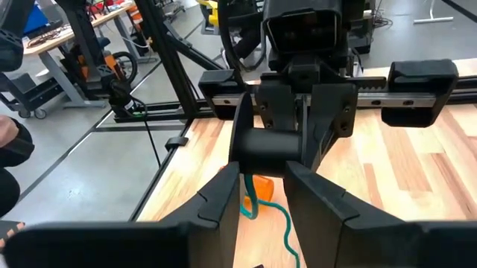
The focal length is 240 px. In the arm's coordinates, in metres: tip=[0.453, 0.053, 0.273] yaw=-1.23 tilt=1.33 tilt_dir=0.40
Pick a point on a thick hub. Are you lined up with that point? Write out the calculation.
Thick hub: pixel (269, 152)
Where the gripper would land if it went straight down: below the image
Offset right in the image ≈ 0.006 m
Offset up in the image ≈ 0.019 m
Image right, in the arm's axes = (cos(yaw), sin(yaw)) = (cos(-1.23), sin(-1.23)) = (0.334, -0.942)
Image up, in the arm's axes = (-sin(yaw), cos(yaw)) = (0.942, 0.334)
Move = offset right × image right + offset up × image up = 0.006 × (0.334, -0.942) + 0.019 × (0.942, 0.334) = (0.020, 0.001) m
New position = tip + move = (0.453, 0.053) + (0.020, 0.001) = (0.473, 0.054) m
Length of the move = √(0.020² + 0.001²) = 0.02002 m
Lined up (within 0.02 m)? 0.02002 ≥ 0.02, so no
